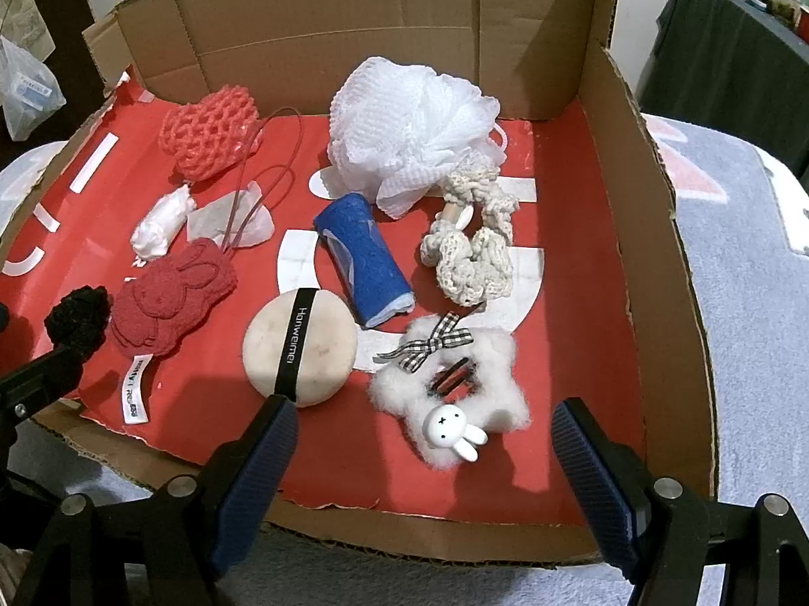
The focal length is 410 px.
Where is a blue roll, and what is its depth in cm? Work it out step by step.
Location: (366, 263)
Edge pixels: (338, 271), (388, 247)
Size in pixels = √((388 − 338)² + (271 − 247)²) = 55 px
True size ≈ 2.6 cm
Depth = focal length × true size ÷ size in pixels = 410 × 2.6 ÷ 55 = 19.4 cm
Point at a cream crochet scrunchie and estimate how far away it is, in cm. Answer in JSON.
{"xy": [473, 243], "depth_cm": 17.1}
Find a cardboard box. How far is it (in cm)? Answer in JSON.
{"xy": [660, 243], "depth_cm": 12.5}
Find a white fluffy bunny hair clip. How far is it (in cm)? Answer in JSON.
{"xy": [452, 397], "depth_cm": 15.8}
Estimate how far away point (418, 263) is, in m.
0.20
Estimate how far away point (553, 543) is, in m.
0.11
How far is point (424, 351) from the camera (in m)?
0.16
